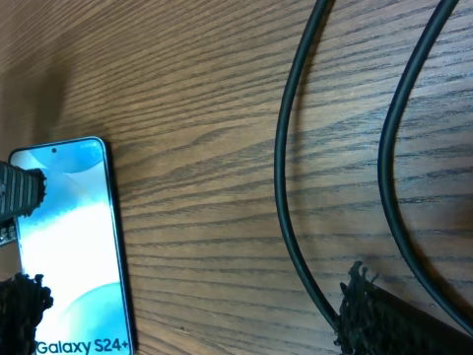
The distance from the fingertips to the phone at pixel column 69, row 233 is 15.5 centimetres.
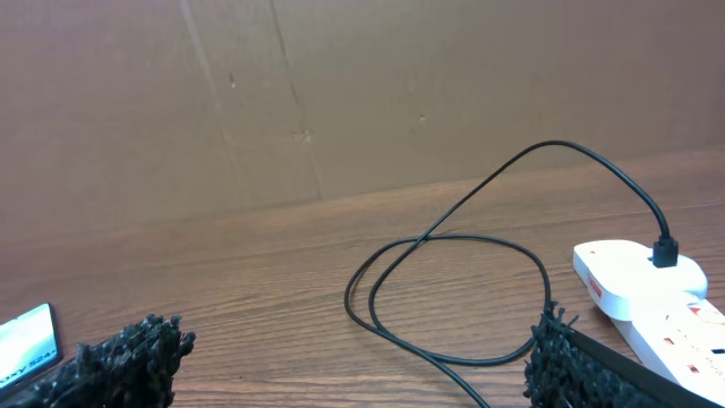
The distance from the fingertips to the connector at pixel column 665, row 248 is 28.1 centimetres.
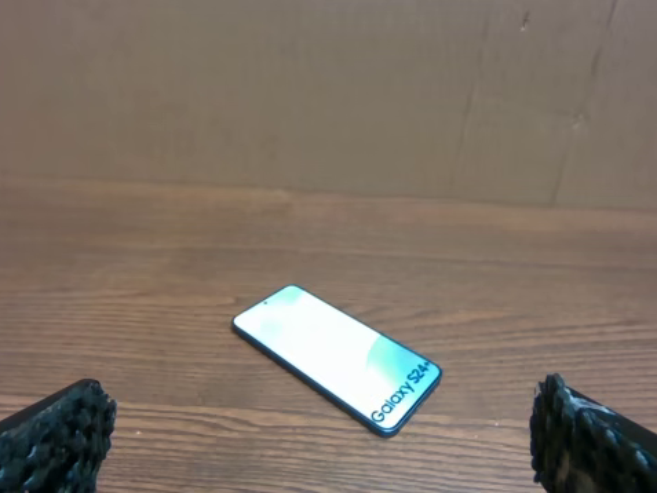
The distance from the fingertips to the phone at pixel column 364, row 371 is 24.1 centimetres.
